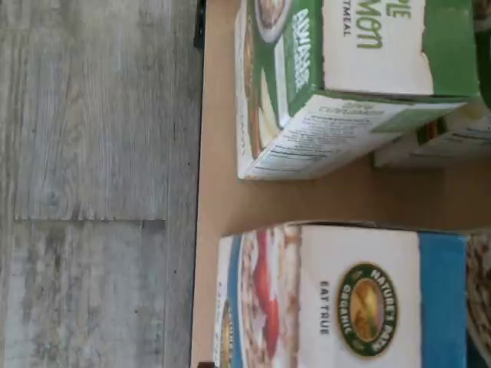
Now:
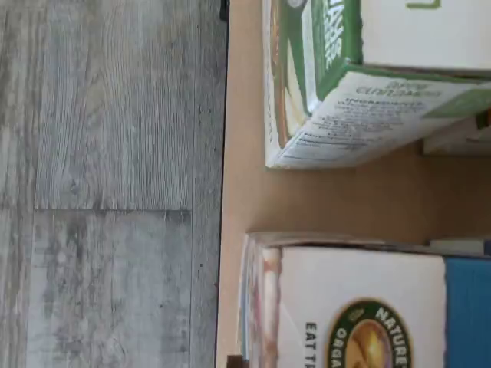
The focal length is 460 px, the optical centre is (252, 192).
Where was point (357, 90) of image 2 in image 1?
[320, 109]
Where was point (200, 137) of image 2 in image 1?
[175, 153]
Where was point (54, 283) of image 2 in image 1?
[33, 291]
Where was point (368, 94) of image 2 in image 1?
[328, 112]
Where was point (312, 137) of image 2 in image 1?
[282, 149]
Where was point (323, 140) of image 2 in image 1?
[291, 152]
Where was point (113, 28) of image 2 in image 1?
[93, 52]
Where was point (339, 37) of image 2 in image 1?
[307, 68]
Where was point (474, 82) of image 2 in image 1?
[407, 104]
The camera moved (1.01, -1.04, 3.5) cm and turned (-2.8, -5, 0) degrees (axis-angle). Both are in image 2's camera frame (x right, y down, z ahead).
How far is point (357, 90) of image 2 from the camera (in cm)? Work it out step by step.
Match in image 1: (320, 109)
Lens distortion: small
With the camera's turn undone = (320, 109) rotated by (2.8, 5, 0) degrees = (363, 84)
Shift in x = 363 - 357 = 6 px, too small to triangulate
Depth by eye ≈ 13.9 cm
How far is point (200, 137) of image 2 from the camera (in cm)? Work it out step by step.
Match in image 1: (175, 153)
Lens distortion: small
With the camera's turn undone = (175, 153) rotated by (2.8, 5, 0) degrees = (215, 131)
Shift in x = 215 - 200 = 15 px
Pixels from centre = 215 - 252 = -37 px
Depth = (focal length × move right - pixels from centre × move ahead) / shift = (460 × 1.01 - (-37) × 3.5) / 15 = (464.6 - (-129.5)) / 15 = 594.1 / 15 = 39.6 cm
